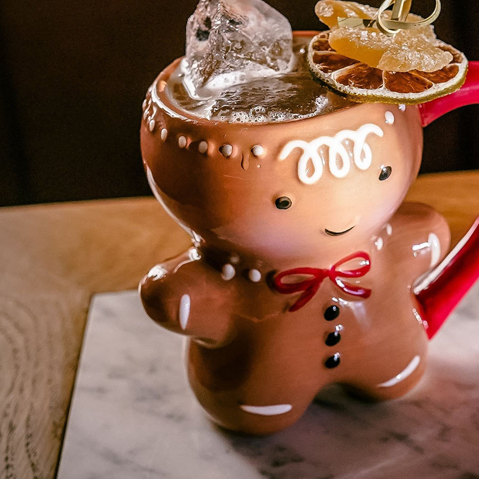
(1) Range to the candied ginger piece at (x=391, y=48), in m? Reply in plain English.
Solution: The candied ginger piece at (x=391, y=48) sits 0.368 metres from the camera.
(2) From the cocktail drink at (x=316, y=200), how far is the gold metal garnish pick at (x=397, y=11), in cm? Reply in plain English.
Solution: A straight line from the cocktail drink at (x=316, y=200) to the gold metal garnish pick at (x=397, y=11) would be 7.5 centimetres long.
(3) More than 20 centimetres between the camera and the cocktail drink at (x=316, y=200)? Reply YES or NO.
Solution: YES
